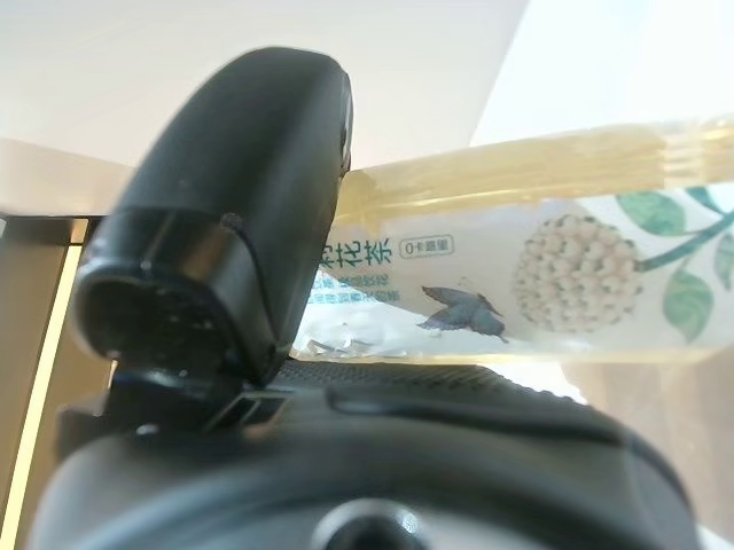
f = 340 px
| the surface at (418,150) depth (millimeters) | 347 |
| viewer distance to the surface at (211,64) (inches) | 11 |
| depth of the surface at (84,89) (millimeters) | 298 |
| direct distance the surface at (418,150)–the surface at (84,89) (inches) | 12 |
